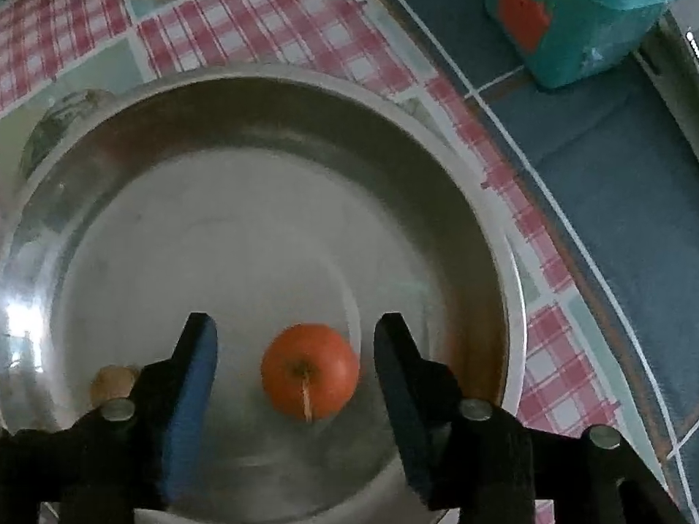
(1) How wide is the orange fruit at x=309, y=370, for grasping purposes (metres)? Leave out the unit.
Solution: 0.036
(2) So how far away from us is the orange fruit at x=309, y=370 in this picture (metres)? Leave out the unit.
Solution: 0.149
